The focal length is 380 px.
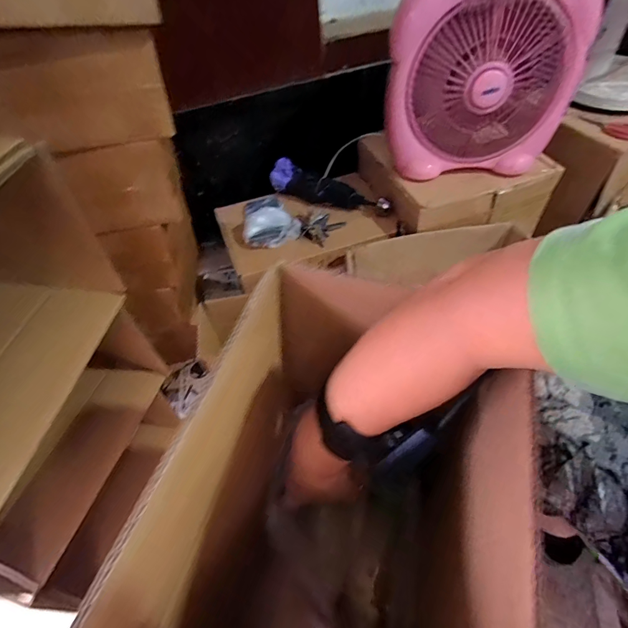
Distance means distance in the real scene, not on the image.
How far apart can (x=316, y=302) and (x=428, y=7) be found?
1.952ft

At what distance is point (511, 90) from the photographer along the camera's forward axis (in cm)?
63.8

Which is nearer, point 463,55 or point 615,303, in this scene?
point 615,303

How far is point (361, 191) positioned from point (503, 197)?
31.5cm

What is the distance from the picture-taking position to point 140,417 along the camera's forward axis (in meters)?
0.594

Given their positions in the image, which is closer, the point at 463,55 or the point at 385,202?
the point at 463,55

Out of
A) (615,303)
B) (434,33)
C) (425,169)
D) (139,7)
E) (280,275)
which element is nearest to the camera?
(615,303)

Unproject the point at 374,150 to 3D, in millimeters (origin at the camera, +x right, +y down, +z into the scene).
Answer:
(137, -372, 852)

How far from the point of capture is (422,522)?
0.390 meters

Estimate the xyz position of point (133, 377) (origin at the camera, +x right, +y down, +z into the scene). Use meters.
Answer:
(-0.297, 0.104, 0.615)

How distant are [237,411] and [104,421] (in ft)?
1.278

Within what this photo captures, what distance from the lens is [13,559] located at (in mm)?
473

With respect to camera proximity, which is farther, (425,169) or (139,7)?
(425,169)

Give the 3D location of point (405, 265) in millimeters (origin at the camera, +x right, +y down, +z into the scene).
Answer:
(182, -97, 750)

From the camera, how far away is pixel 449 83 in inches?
25.85

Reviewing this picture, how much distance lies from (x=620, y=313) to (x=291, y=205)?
733mm

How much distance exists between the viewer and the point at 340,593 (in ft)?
1.504

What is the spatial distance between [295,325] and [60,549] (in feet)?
1.408

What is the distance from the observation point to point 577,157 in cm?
79.4

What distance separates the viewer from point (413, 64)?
0.642 meters

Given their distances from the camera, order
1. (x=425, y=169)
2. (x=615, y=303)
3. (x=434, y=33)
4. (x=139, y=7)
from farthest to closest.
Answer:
(x=425, y=169)
(x=434, y=33)
(x=139, y=7)
(x=615, y=303)

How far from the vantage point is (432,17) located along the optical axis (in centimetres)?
62.3

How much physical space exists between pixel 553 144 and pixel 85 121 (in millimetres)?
860
